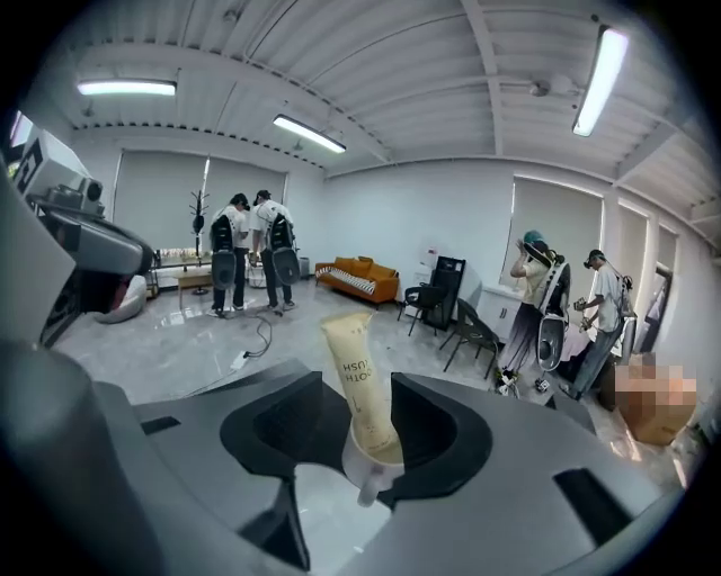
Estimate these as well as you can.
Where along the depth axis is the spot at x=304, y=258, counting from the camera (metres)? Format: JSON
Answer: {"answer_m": 4.02}
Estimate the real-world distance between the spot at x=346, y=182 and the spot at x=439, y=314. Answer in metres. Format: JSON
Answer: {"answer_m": 3.35}
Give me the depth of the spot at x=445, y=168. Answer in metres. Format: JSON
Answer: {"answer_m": 2.24}
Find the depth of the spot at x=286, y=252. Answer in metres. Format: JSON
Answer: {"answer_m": 1.92}
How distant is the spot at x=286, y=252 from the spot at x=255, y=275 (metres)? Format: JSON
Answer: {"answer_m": 1.65}
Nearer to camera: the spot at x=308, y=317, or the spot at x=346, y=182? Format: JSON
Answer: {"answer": "spot at x=308, y=317"}
